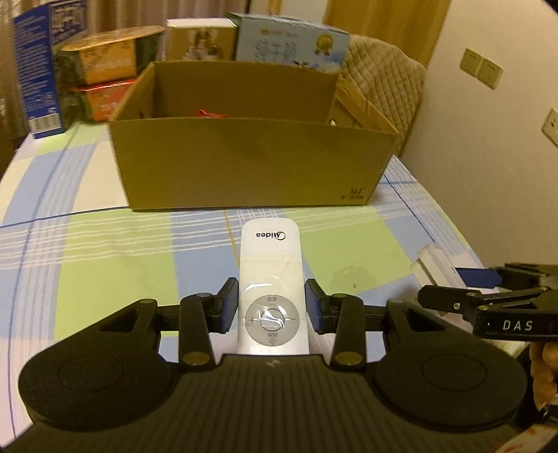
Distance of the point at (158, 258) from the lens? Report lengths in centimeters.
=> 26.4 centimeters
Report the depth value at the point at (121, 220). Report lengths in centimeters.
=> 28.6 centimeters
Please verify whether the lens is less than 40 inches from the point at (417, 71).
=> yes
